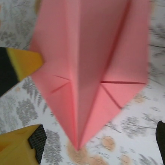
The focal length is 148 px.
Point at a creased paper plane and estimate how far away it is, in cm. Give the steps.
Position in the image: (87, 67)
Endpoints: (40, 68), (147, 72)
Apparent size = √((147 − 40)² + (72 − 68)²) = 107 px
Actual size ≈ 12.5 cm
Depth = focal length × actual size ÷ apparent size = 148 × 12.5 ÷ 107 = 17.3 cm
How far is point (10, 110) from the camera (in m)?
0.324
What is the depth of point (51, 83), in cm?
18.2
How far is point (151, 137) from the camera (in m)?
0.152
